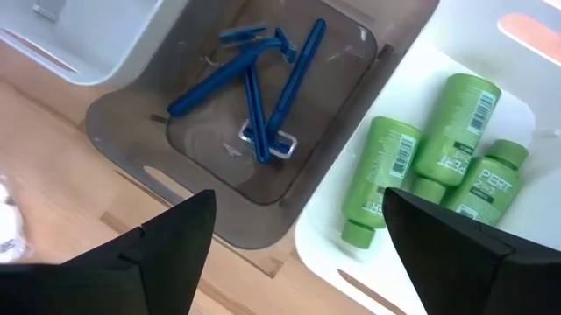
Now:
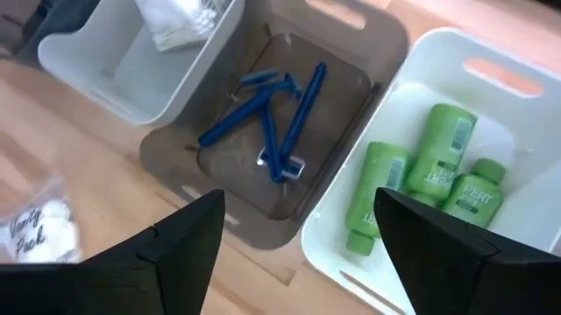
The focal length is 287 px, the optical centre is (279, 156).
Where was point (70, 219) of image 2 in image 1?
[8, 202]
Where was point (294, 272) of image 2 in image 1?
[281, 264]
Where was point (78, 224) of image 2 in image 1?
[19, 208]
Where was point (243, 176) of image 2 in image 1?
[222, 153]
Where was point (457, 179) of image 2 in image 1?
[472, 163]
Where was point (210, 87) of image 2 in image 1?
[182, 41]
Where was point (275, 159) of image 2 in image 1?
[262, 135]
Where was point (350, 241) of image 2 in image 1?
[346, 231]
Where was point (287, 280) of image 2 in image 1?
[271, 272]
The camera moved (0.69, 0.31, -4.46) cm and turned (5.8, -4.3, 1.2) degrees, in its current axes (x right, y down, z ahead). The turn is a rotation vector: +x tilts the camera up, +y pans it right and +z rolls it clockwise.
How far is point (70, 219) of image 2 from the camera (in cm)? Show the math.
Match in image 1: (8, 202)
Lens distortion: small
Without the rotation = (8, 202) rotated by (-5.8, 4.3, -1.2) degrees = (42, 234)
Disparity in x = 42 - 70 = -28 px
Pixels from centre = 42 - 279 = -237 px
Depth = (focal length * move right - pixels from centre * move ahead) / disparity = (287 * 0.69 - (-237) * (-4.46)) / (-28) = (198.03 - 1057.02) / (-28) = -858.99 / (-28) = 30.7 cm
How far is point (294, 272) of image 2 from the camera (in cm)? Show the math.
Match in image 1: (281, 264)
Lens distortion: small
Without the rotation = (281, 264) rotated by (-5.8, 4.3, -1.2) degrees = (306, 299)
Disparity in y = 299 - 272 = 27 px
Pixels from centre = 299 - 156 = 143 px
Depth = (focal length * move down - pixels from centre * move ahead) / disparity = (287 * 0.31 - 143 * (-4.46)) / 27 = (88.97 - (-637.78)) / 27 = 726.75 / 27 = 26.9 cm
